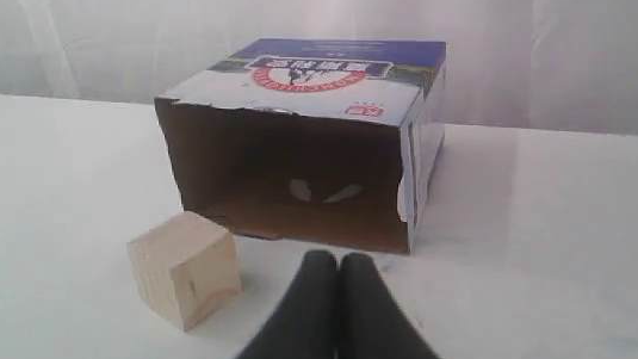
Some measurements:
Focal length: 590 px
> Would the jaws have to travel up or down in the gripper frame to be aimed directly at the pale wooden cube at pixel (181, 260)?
Down.
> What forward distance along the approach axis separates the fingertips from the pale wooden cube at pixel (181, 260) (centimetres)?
Approximately 29.3 centimetres.
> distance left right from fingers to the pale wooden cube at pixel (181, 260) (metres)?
Left: 0.117 metres.
